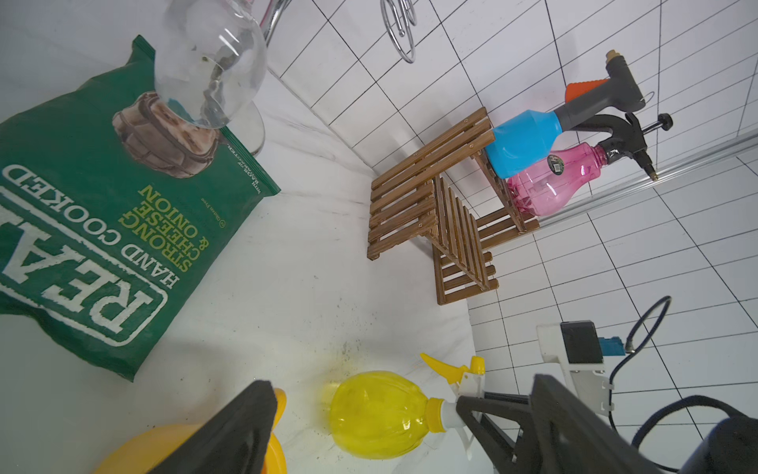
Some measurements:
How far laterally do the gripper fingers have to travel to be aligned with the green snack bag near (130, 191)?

Left 21.8 centimeters

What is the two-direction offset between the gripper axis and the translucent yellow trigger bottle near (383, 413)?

Left 1.0 centimeters, then down 19.1 centimeters

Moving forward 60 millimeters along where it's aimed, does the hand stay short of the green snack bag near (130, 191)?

Yep

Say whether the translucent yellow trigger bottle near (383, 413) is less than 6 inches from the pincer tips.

Nope

